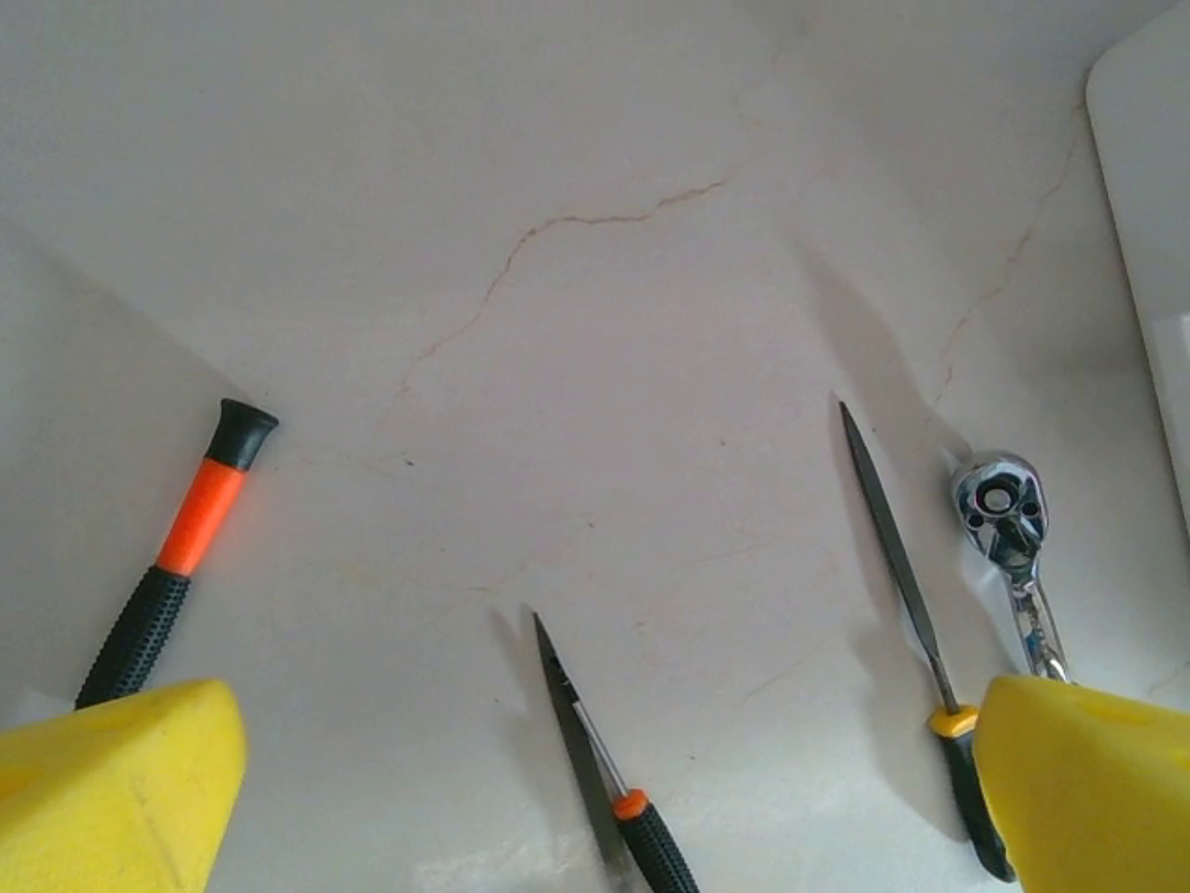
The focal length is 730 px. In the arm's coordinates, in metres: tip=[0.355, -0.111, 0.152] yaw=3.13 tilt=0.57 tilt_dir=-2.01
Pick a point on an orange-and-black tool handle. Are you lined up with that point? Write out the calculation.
Orange-and-black tool handle: pixel (186, 540)
Where the gripper would land: (495, 590)
Gap right in the image ≈ -0.083 m
Gap up in the image ≈ 0.018 m
Image right, in the arm's axes = (cos(yaw), sin(yaw)) = (cos(3.13), sin(3.13)) = (-1.000, 0.012)
Image up, in the arm's axes = (-sin(yaw), cos(yaw)) = (-0.012, -1.000)
Move = gap right × image right + gap up × image up = -0.083 × (-1.000, 0.012) + 0.018 × (-0.012, -1.000) = (0.083, -0.019) m
New position = tip + move = (0.355, -0.111) + (0.083, -0.019) = (0.438, -0.130) m
Length of the move = √(0.083² + (-0.019)²) = 0.085 m
Lined up (within 0.02 m)? 0.085 ≥ 0.02, so no
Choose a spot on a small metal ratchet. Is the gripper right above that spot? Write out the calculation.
Small metal ratchet: pixel (1006, 523)
Where the gripper would land: (495, 590)
Gap right in the image ≈ 0.170 m
Gap up in the image ≈ 0.018 m
Image right, in the arm's axes = (cos(yaw), sin(yaw)) = (cos(3.13), sin(3.13)) = (-1.000, 0.012)
Image up, in the arm's axes = (-sin(yaw), cos(yaw)) = (-0.012, -1.000)
Move = gap right × image right + gap up × image up = 0.170 × (-1.000, 0.012) + 0.018 × (-0.012, -1.000) = (-0.170, -0.016) m
New position = tip + move = (0.355, -0.111) + (-0.170, -0.016) = (0.185, -0.127) m
Length of the move = √((-0.170)² + (-0.016)²) = 0.171 m
Lined up (within 0.02 m)? 0.171 ≥ 0.02, so no
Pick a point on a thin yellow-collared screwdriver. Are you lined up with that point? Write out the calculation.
Thin yellow-collared screwdriver: pixel (910, 577)
Where the gripper would land: (495, 590)
Gap right in the image ≈ 0.144 m
Gap up in the image ≈ -0.001 m
Image right, in the arm's axes = (cos(yaw), sin(yaw)) = (cos(3.13), sin(3.13)) = (-1.000, 0.012)
Image up, in the arm's axes = (-sin(yaw), cos(yaw)) = (-0.012, -1.000)
Move = gap right × image right + gap up × image up = 0.144 × (-1.000, 0.012) + (-0.001) × (-0.012, -1.000) = (-0.144, 0.003) m
New position = tip + move = (0.355, -0.111) + (-0.144, 0.003) = (0.211, -0.108) m
Length of the move = √((-0.144)² + 0.003²) = 0.144 m
Lined up (within 0.02 m)? 0.144 ≥ 0.02, so no
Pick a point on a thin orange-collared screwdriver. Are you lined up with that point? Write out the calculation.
Thin orange-collared screwdriver: pixel (653, 847)
Where the gripper would land: (495, 590)
Gap right in the image ≈ 0.047 m
Gap up in the image ≈ -0.078 m
Image right, in the arm's axes = (cos(yaw), sin(yaw)) = (cos(3.13), sin(3.13)) = (-1.000, 0.012)
Image up, in the arm's axes = (-sin(yaw), cos(yaw)) = (-0.012, -1.000)
Move = gap right × image right + gap up × image up = 0.047 × (-1.000, 0.012) + (-0.078) × (-0.012, -1.000) = (-0.046, 0.079) m
New position = tip + move = (0.355, -0.111) + (-0.046, 0.079) = (0.309, -0.032) m
Length of the move = √((-0.046)² + 0.079²) = 0.091 m
Lined up (within 0.02 m)? 0.091 ≥ 0.02, so no
